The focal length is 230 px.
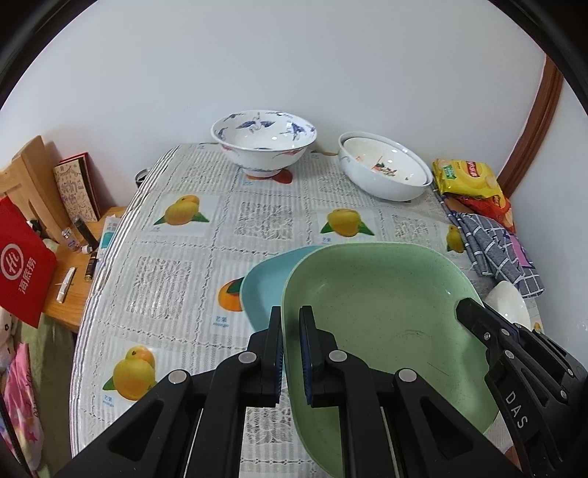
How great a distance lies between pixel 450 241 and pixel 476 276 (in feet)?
0.282

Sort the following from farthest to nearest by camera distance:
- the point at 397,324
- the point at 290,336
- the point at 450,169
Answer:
the point at 450,169 > the point at 397,324 > the point at 290,336

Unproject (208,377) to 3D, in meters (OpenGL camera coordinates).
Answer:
(-0.030, -0.044, -0.070)

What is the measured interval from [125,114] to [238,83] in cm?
28.6

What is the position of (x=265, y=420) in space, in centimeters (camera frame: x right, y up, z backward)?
(-2.4, -15.7, -17.4)

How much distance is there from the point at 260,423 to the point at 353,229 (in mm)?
278

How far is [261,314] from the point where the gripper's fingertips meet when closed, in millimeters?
103

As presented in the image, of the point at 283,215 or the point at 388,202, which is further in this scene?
the point at 388,202

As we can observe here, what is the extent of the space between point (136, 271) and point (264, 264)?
0.170 m

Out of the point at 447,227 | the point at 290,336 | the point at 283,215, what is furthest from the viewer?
the point at 447,227

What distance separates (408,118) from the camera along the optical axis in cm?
39.8

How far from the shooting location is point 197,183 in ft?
1.156

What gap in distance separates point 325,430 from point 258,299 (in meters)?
0.155

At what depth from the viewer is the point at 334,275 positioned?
0.157 meters

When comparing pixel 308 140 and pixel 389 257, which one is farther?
pixel 308 140

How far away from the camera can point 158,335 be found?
0.675ft

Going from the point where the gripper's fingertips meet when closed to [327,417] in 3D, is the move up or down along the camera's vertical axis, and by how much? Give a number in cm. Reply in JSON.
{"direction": "down", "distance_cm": 5.7}

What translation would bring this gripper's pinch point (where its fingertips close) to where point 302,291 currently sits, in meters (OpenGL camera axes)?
(0.008, 0.013, -0.010)

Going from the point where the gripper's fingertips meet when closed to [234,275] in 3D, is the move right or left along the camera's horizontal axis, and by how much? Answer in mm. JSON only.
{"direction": "left", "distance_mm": 66}

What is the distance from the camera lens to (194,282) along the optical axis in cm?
24.9

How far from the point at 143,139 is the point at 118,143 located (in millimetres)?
83

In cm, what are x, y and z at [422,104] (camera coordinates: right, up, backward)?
(30.2, 34.6, -36.5)

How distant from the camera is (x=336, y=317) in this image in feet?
0.479

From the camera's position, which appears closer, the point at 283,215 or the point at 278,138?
the point at 283,215

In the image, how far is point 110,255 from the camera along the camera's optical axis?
0.249 m

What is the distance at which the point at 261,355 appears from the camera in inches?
3.18

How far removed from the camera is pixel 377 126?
424mm
